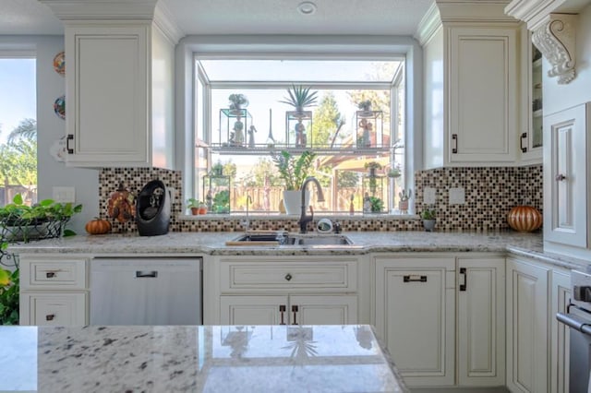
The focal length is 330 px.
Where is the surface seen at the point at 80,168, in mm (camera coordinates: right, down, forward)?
(-1541, -202, 2352)

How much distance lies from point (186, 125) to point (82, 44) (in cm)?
80

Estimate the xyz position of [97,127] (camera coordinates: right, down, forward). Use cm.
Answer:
(-127, -44, 210)

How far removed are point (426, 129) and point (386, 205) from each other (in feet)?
2.20

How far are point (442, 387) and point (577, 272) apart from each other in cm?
101

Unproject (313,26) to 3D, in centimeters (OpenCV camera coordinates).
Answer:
(13, -123, 236)

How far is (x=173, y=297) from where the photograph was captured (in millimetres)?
1799

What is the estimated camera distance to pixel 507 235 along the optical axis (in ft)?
7.16

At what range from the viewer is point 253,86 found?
108 inches

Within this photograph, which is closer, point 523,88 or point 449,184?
point 523,88

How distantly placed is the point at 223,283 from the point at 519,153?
6.62 feet

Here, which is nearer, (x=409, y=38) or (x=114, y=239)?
(x=114, y=239)

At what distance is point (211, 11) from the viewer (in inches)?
85.9

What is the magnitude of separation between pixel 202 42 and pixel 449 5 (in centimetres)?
173

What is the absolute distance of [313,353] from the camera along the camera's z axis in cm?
57

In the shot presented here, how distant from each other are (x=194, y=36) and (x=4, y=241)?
6.51 ft

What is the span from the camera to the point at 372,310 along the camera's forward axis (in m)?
1.84

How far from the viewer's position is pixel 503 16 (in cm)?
208

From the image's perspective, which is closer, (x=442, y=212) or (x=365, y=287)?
(x=365, y=287)

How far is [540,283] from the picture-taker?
1.57 meters

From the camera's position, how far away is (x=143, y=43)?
2.09 meters
